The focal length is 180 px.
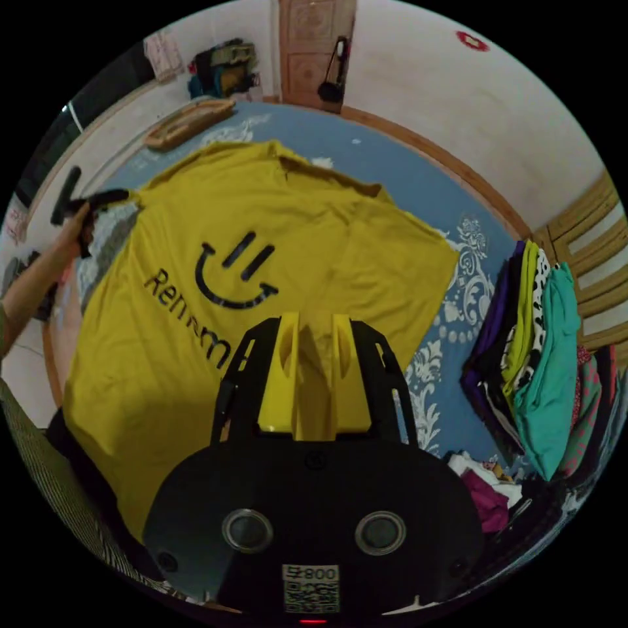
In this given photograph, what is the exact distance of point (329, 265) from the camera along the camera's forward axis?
0.948 feet

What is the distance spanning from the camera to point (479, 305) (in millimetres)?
303

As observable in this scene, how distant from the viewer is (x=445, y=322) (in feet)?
0.947

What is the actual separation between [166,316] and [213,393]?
6.25 inches

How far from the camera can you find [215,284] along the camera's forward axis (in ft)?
0.895

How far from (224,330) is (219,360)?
0.045 metres

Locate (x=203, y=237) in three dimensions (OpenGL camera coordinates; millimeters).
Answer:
(-214, 159, -291)

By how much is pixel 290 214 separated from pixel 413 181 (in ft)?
1.145

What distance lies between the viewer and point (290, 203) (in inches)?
12.53

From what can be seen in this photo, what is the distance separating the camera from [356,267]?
291 millimetres

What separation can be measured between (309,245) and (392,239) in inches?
6.04

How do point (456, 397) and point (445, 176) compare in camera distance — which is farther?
point (445, 176)

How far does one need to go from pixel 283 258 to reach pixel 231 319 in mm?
127

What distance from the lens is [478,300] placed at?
0.304 m

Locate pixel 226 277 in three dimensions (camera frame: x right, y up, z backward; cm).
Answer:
(-14.6, 7.3, -27.7)

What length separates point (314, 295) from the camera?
0.277m

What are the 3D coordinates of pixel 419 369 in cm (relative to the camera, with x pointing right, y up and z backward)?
(17.0, -7.8, -26.8)

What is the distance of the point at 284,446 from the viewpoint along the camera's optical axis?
48 mm

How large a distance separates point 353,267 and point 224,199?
0.304 meters
